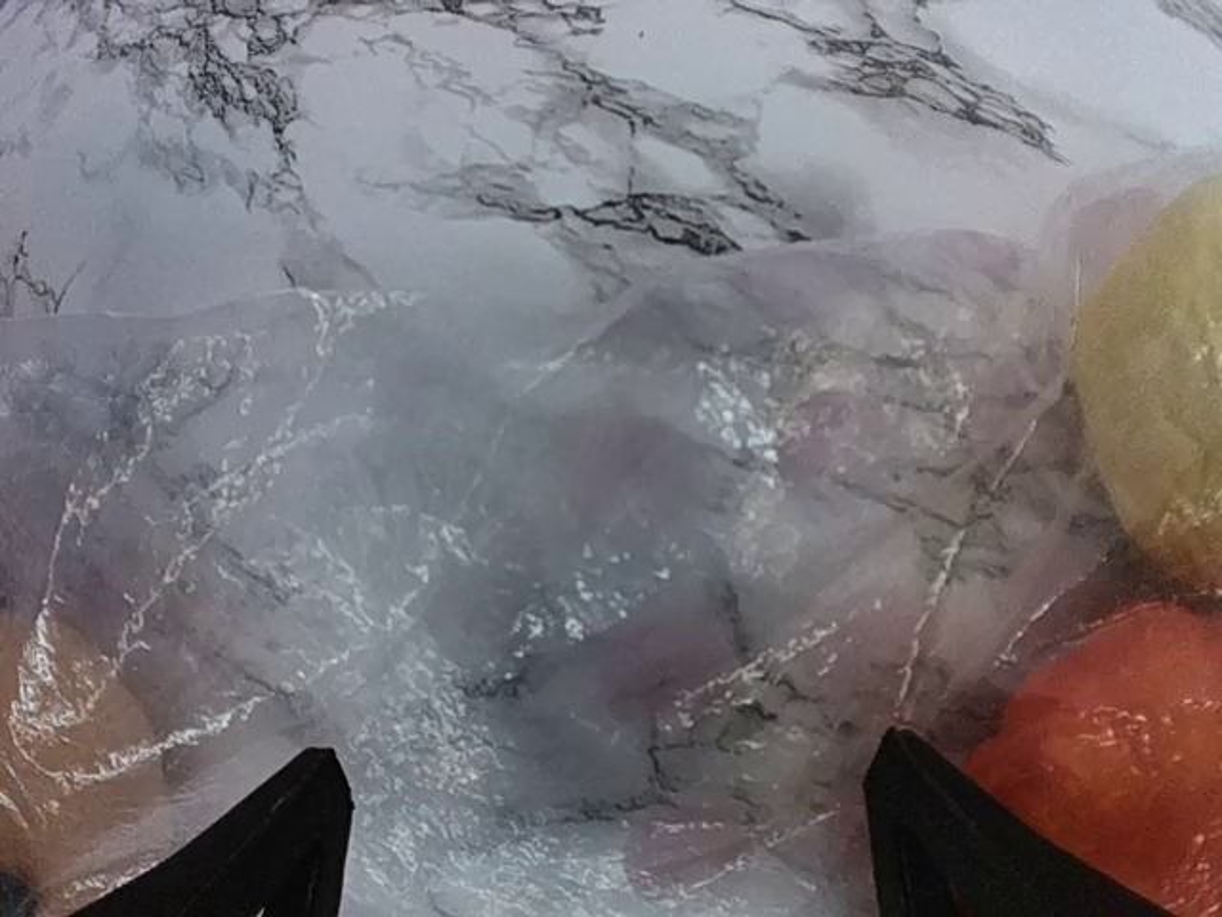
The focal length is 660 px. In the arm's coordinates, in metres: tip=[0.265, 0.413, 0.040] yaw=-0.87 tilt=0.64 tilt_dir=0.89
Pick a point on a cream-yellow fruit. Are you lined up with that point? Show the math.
Cream-yellow fruit: pixel (1148, 344)
Where the gripper would land if it went straight down: (629, 736)
Error right in the picture ≈ 0.125 m
Error up in the picture ≈ 0.077 m
Picture right, in the arm's axes = (cos(yaw), sin(yaw)) = (cos(-0.87), sin(-0.87)) = (0.645, -0.764)
Picture up, in the arm's axes = (-sin(yaw), cos(yaw)) = (0.764, 0.645)
Move = error right × picture right + error up × picture up = 0.125 × (0.645, -0.764) + 0.077 × (0.764, 0.645) = (0.139, -0.046) m
Target = tip + move = (0.265, 0.413) + (0.139, -0.046) = (0.404, 0.367) m
Distance to move = √(0.139² + (-0.046)²) = 0.146 m
Lined up (within 0.02 m)? 0.146 ≥ 0.02, so no
